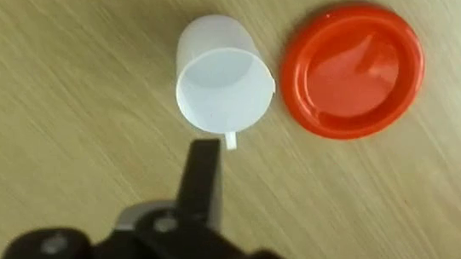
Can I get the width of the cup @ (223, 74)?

9.0 cm

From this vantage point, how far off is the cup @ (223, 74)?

49.7 cm

